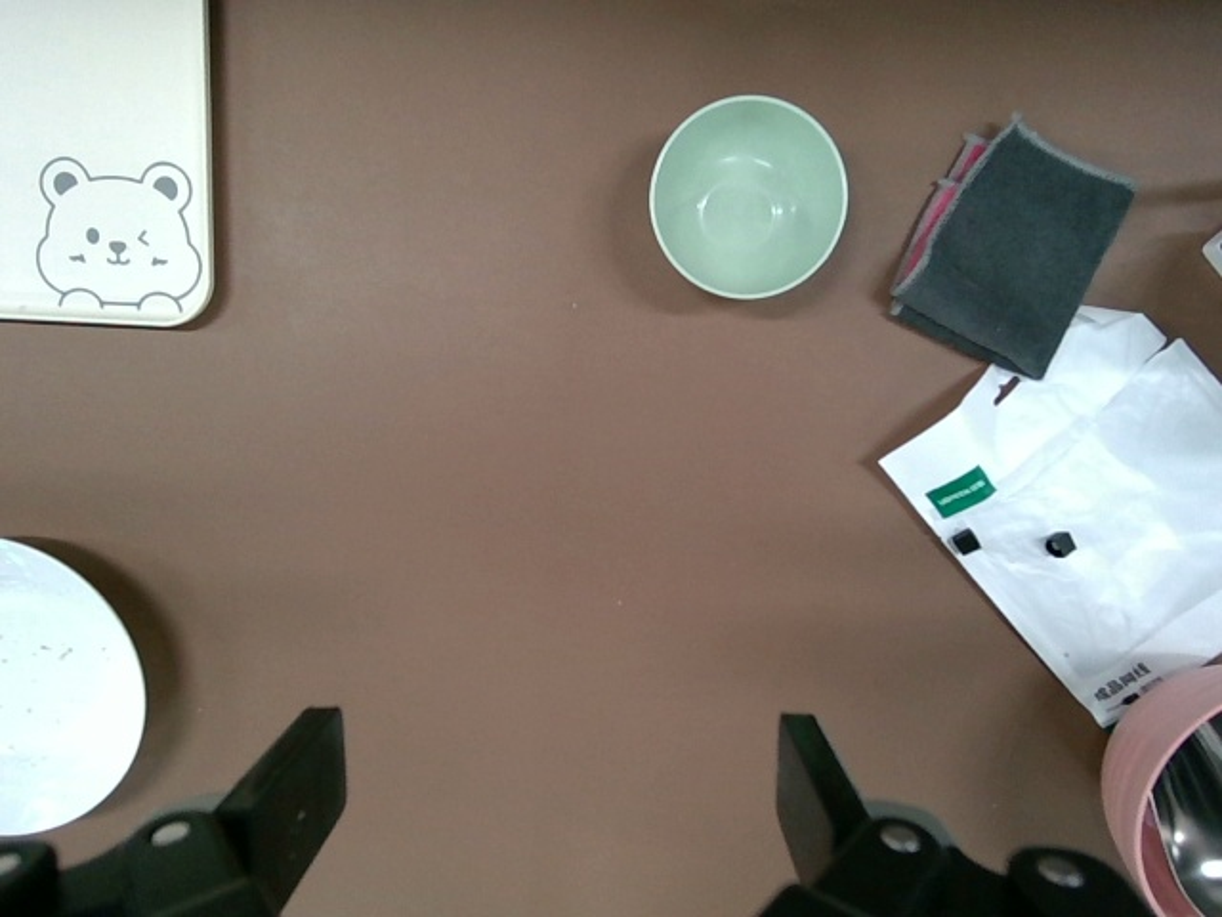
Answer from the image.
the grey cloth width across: 11.0cm
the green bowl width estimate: 12.2cm
